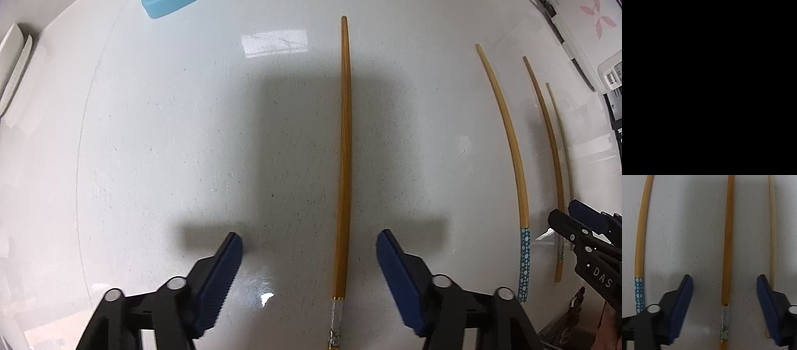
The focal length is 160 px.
Query: Depth estimate for the pale chopstick seen at x=773, y=216, please.
Result: Approximately 13.1 cm
Query: How far does the pale chopstick seen at x=773, y=216 sit from the point at x=737, y=243?
Result: Approximately 4.2 cm
Query: Where along the depth axis is the point at x=706, y=280, counting from the camera?
Result: Approximately 13.5 cm
Query: What distance is the point at x=737, y=243 from the camera at?
Result: Approximately 13.4 cm
Query: Camera-to-point at x=674, y=316 range?
Result: Approximately 8.2 cm
Query: How far into the scene is the point at x=757, y=303, counting from the camera?
Result: Approximately 13.1 cm
